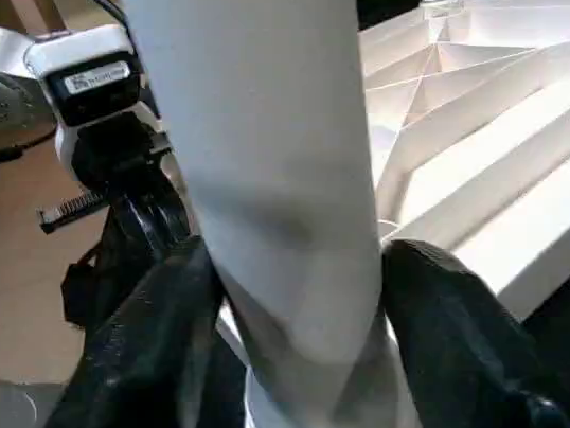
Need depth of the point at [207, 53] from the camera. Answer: 6.3 cm
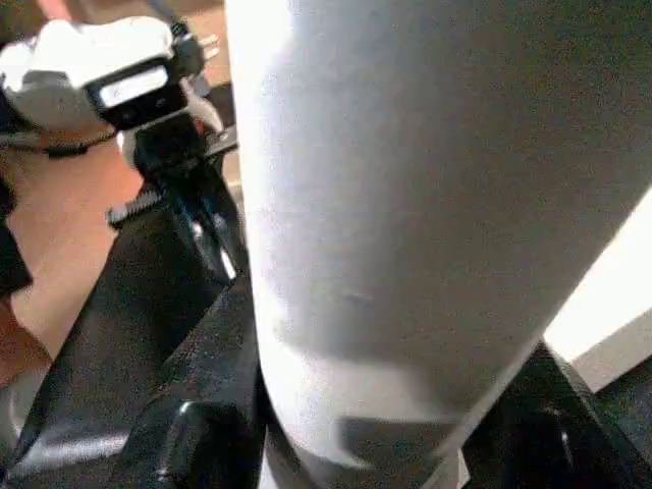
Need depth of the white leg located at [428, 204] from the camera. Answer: 4.3 cm
